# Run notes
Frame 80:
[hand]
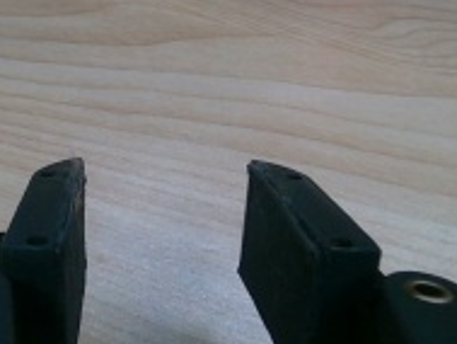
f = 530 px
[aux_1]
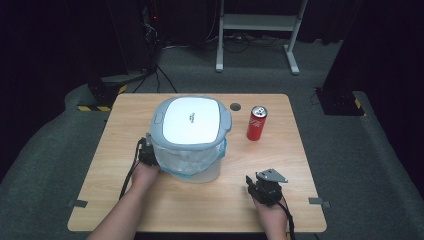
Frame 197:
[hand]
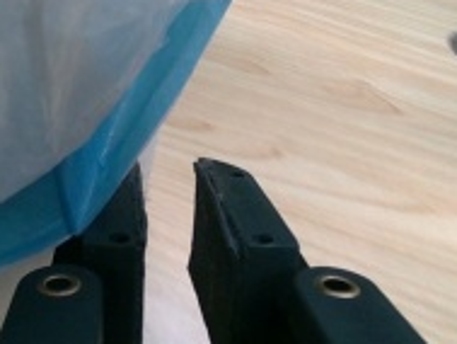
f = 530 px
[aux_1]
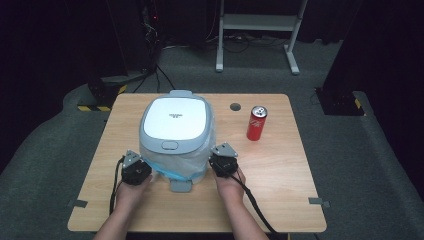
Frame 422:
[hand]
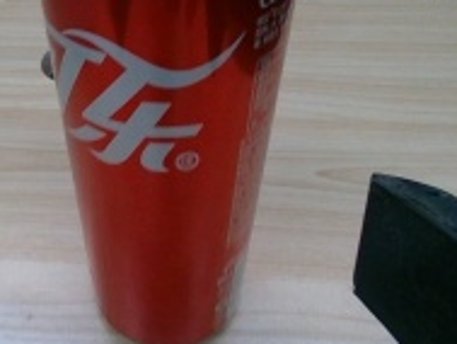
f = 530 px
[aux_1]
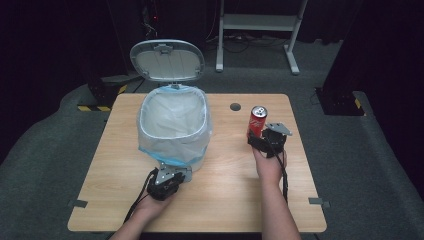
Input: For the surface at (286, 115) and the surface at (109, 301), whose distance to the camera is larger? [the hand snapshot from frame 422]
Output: The surface at (286, 115).
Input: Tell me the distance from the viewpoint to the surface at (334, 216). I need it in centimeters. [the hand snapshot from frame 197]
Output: 22.2 centimeters.
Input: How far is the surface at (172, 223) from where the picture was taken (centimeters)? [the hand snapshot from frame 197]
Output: 20.0 centimeters.
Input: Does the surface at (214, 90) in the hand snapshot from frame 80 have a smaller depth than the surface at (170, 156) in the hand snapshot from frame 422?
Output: No.
